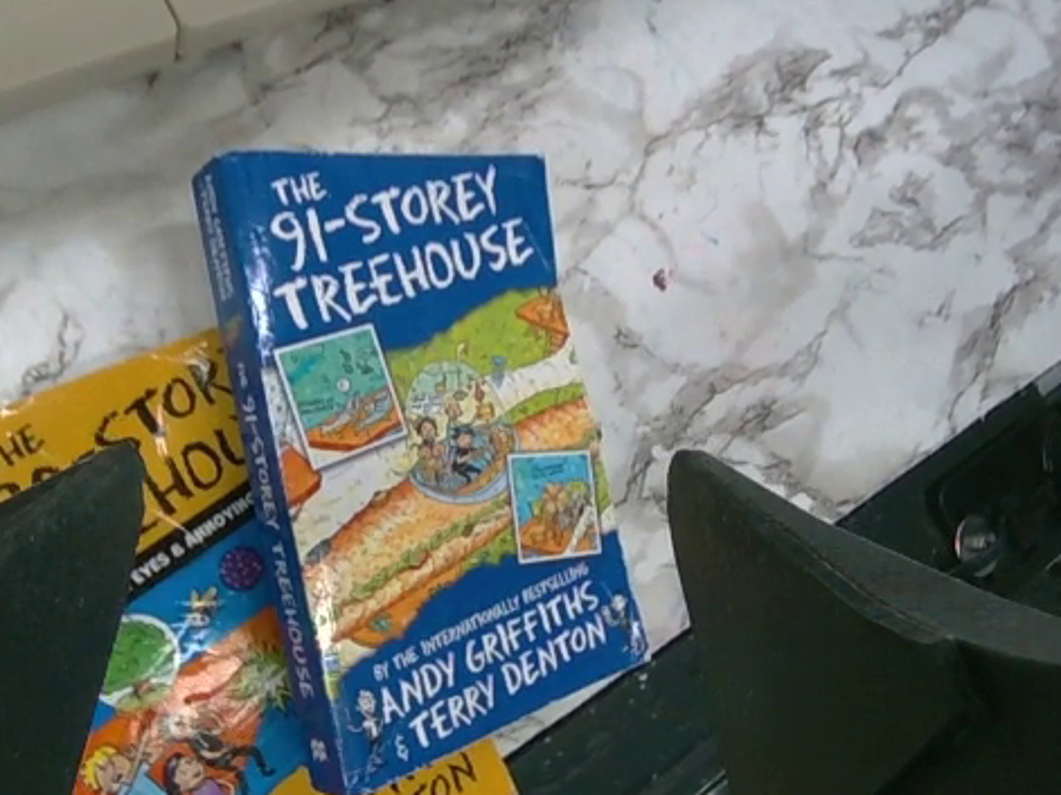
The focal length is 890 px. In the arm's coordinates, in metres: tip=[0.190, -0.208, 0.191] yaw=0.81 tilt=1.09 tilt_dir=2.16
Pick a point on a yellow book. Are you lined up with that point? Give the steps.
Yellow book: pixel (194, 791)
Spot straight below the gripper: (252, 489)
Gap right in the picture ≈ -0.010 m
Gap up in the picture ≈ -0.094 m
Picture right, in the arm's axes = (cos(yaw), sin(yaw)) = (cos(0.81), sin(0.81)) = (0.689, 0.724)
Picture up, in the arm's axes = (-sin(yaw), cos(yaw)) = (-0.724, 0.689)
Move = gap right × picture right + gap up × picture up = -0.010 × (0.689, 0.724) + (-0.094) × (-0.724, 0.689) = (0.061, -0.072) m
New position = tip + move = (0.190, -0.208) + (0.061, -0.072) = (0.251, -0.280) m
Length of the move = √(0.061² + (-0.072)²) = 0.094 m
Lined up (within 0.02 m)? 0.094 ≥ 0.02, so no
